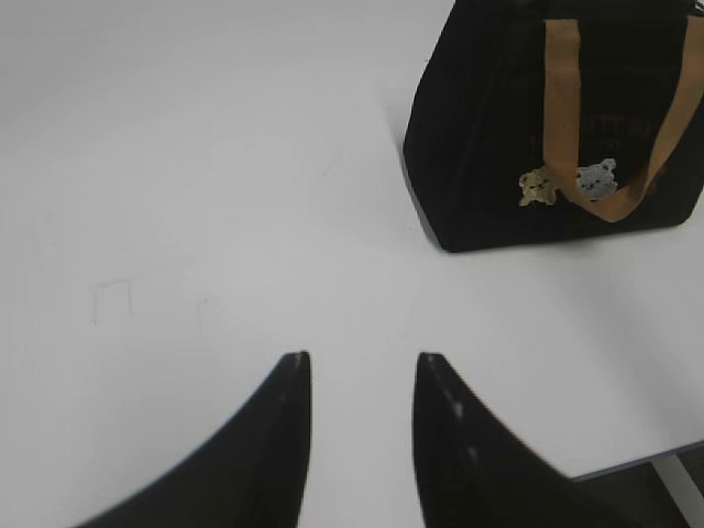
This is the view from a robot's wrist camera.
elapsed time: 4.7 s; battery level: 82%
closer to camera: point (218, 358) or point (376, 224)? Point (218, 358).
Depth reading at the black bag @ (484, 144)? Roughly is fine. Approximately 36 centimetres.
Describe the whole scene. A mostly bare white tabletop fills the view, with a few faint marks on its left side. A black bag with tan straps and printed bear faces stands at the upper right, partly cut off by the edge of the photo. Two dark gripper fingers reach in from the bottom.
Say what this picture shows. A black bag with tan straps sits on a white table, with two dark gripper fingers in the foreground.
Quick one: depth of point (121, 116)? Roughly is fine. Approximately 55 centimetres.
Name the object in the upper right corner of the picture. It is a black bag with tan straps.
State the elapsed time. The elapsed time is 4.7 s.
